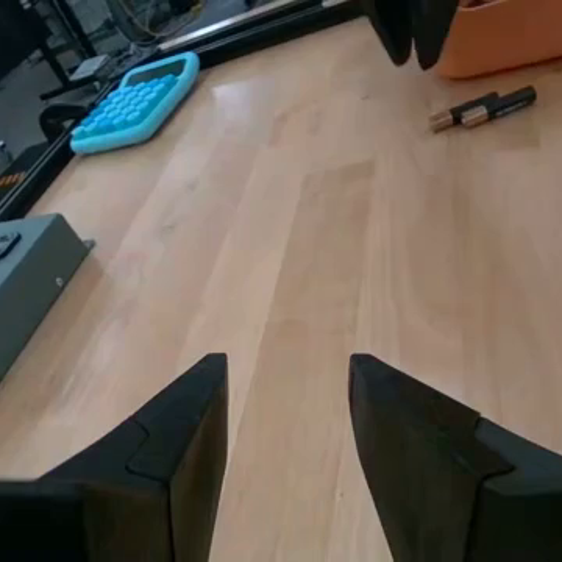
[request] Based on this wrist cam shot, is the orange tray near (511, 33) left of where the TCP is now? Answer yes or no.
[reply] No.
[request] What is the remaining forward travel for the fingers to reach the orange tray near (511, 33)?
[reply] 25.9 centimeters.
